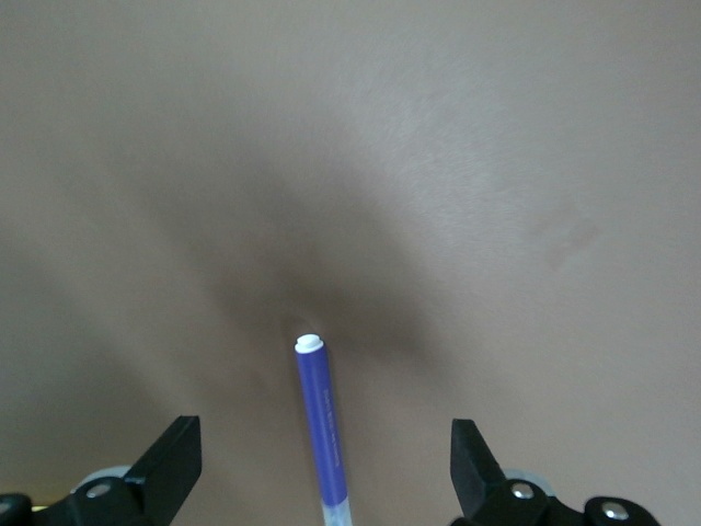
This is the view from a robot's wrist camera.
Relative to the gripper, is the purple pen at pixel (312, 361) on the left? yep
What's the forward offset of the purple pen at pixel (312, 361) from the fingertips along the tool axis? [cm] 5.9 cm
